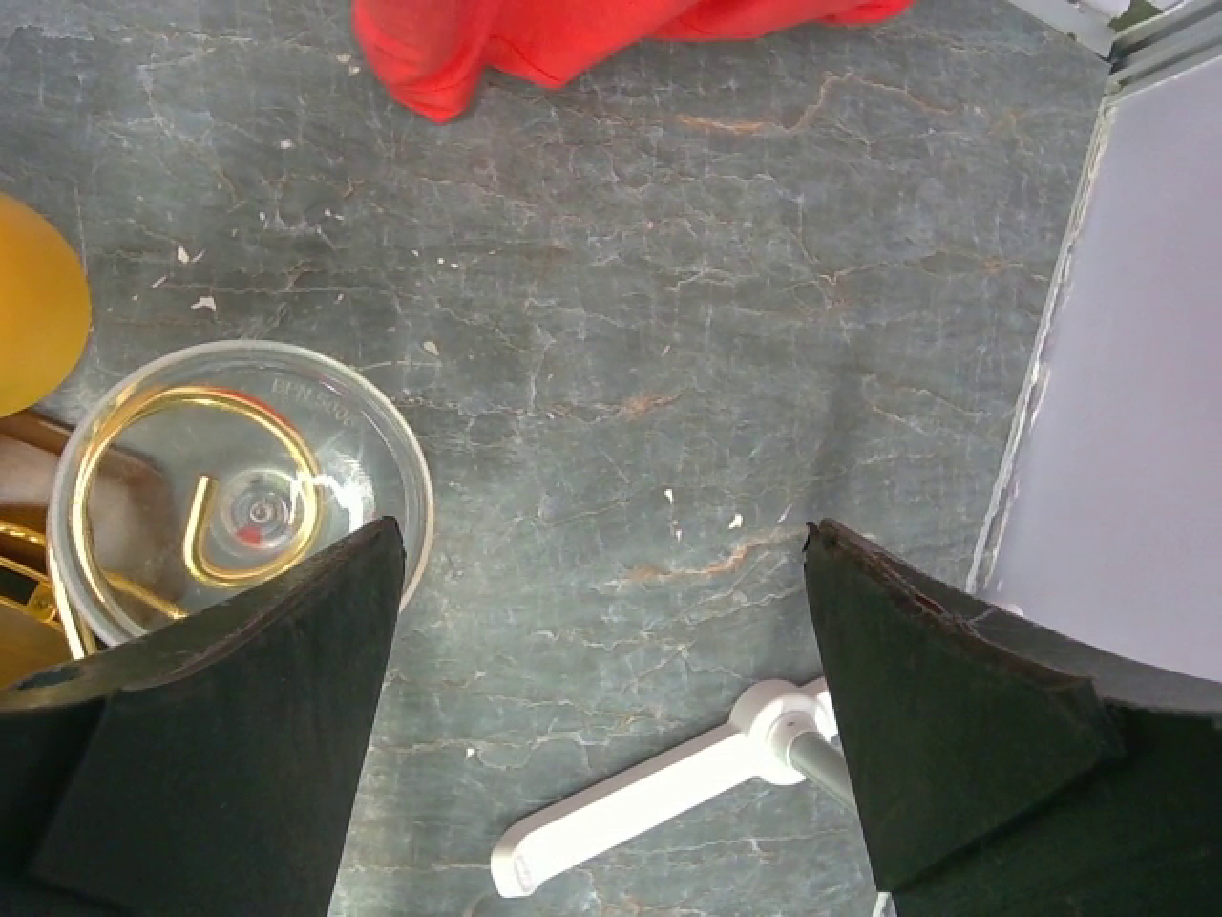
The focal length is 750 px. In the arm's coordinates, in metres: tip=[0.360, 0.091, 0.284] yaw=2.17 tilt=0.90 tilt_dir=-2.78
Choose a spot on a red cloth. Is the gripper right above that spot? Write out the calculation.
Red cloth: pixel (430, 48)
Spot straight below the gripper: (465, 482)
Offset right in the image ≈ -0.023 m
Offset up in the image ≈ 0.191 m
Image right, in the arm's axes = (cos(yaw), sin(yaw)) = (cos(2.17), sin(2.17)) = (-0.564, 0.826)
Image up, in the arm's axes = (-sin(yaw), cos(yaw)) = (-0.826, -0.564)
Move = offset right * image right + offset up * image up = -0.023 * (-0.564, 0.826) + 0.191 * (-0.826, -0.564) = (-0.145, -0.127) m
Target = tip + move = (0.360, 0.091) + (-0.145, -0.127) = (0.215, -0.036) m
Distance to move = sqrt((-0.145)^2 + (-0.127)^2) = 0.193 m
Lined up (within 0.02 m)? 0.193 >= 0.02, so no
